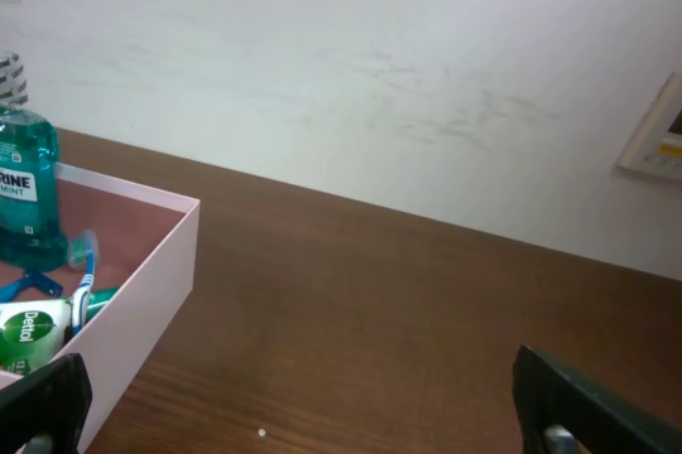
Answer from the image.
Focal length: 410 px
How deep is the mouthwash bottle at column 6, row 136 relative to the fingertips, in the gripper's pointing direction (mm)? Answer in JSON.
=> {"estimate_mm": 218}
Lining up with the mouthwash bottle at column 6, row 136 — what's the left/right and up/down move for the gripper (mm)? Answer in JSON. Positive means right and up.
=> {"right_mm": -201, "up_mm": 8}
